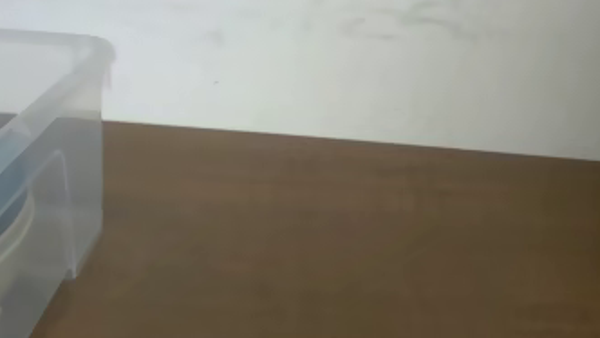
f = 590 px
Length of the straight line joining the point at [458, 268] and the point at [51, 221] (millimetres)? Measured point to point, the point at [458, 268] and the point at [51, 221] are 282 mm apart.
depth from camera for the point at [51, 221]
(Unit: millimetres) Looking through the camera, the point at [51, 221] is about 345 mm away.
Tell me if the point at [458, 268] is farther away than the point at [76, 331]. yes
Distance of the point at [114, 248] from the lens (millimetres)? The distance from the camera to the point at [114, 248] is 432 mm.
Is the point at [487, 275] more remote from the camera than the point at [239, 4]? no
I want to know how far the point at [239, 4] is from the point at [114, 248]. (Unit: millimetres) The point at [239, 4] and the point at [114, 248] are 271 mm apart.
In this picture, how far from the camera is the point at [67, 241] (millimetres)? The depth at the point at [67, 241] is 381 mm.
